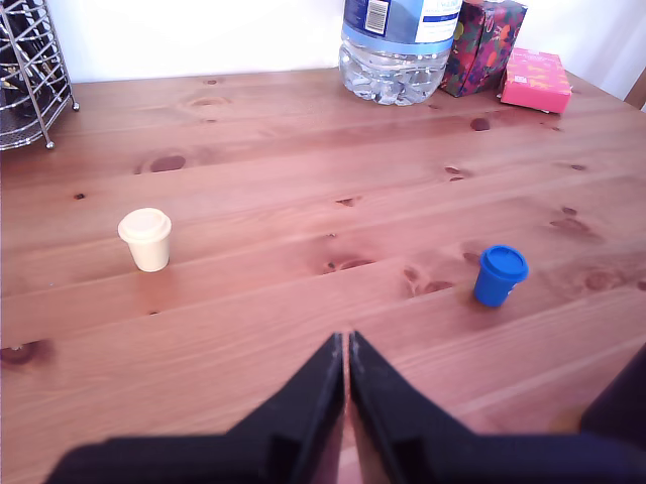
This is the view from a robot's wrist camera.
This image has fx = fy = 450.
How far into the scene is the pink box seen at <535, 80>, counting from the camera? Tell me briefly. Approximately 66.2 centimeters.
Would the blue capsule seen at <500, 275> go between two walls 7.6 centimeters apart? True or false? True
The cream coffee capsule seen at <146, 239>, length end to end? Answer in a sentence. It's 5.0 centimeters long.
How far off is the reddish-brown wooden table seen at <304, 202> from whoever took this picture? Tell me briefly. Maybe 45.6 centimeters.
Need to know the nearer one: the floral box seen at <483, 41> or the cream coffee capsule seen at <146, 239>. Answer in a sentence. The closer one is the cream coffee capsule.
